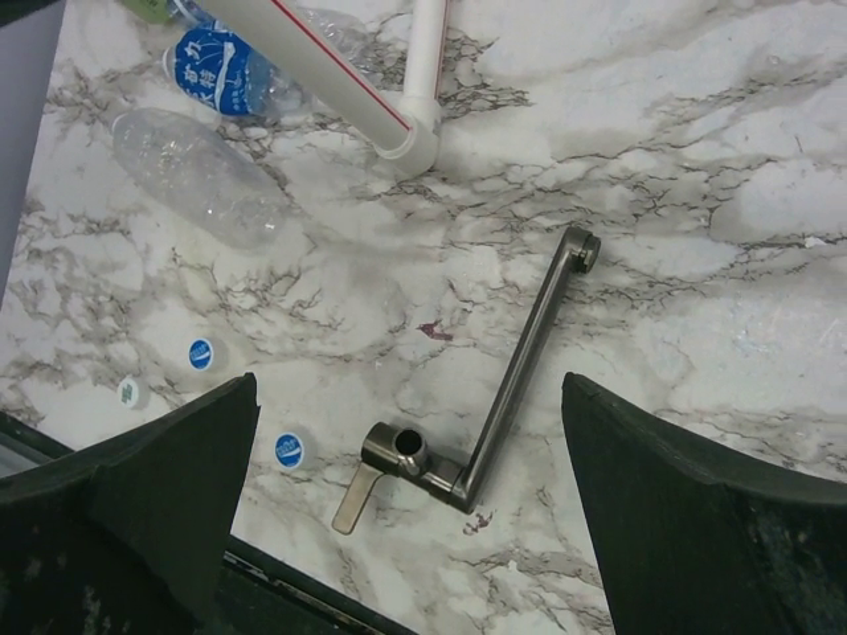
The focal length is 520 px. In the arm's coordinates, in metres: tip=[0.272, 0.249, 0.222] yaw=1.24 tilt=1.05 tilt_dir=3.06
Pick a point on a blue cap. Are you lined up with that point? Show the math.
Blue cap: pixel (289, 446)
Where the gripper would land if lowered straight down: (546, 386)
Gap right in the picture ≈ -0.193 m
Gap up in the picture ≈ -0.043 m
Picture right, in the arm's axes = (cos(yaw), sin(yaw)) = (cos(1.24), sin(1.24)) = (0.325, 0.946)
Picture up, in the arm's axes = (-sin(yaw), cos(yaw)) = (-0.946, 0.325)
Move = gap right × picture right + gap up × picture up = -0.193 × (0.325, 0.946) + (-0.043) × (-0.946, 0.325) = (-0.022, -0.197) m
Goal = tip + move = (0.272, 0.249) + (-0.022, -0.197) = (0.250, 0.052) m
Length of the move = √((-0.022)² + (-0.197)²) = 0.198 m
Lined up (within 0.02 m)? 0.198 ≥ 0.02, so no
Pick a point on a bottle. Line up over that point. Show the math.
Bottle: pixel (172, 155)
Where the gripper would land if lowered straight down: (546, 386)
Gap right in the picture ≈ -0.326 m
Gap up in the picture ≈ 0.213 m
Picture right, in the arm's axes = (cos(yaw), sin(yaw)) = (cos(1.24), sin(1.24)) = (0.325, 0.946)
Picture up, in the arm's axes = (-sin(yaw), cos(yaw)) = (-0.946, 0.325)
Move = gap right × picture right + gap up × picture up = -0.326 × (0.325, 0.946) + 0.213 × (-0.946, 0.325) = (-0.307, -0.239) m
Goal = tip + move = (0.272, 0.249) + (-0.307, -0.239) = (-0.035, 0.010) m
Length of the move = √((-0.307)² + (-0.239)²) = 0.389 m
Lined up before moving (within 0.02 m)? 0.389 ≥ 0.02, so no
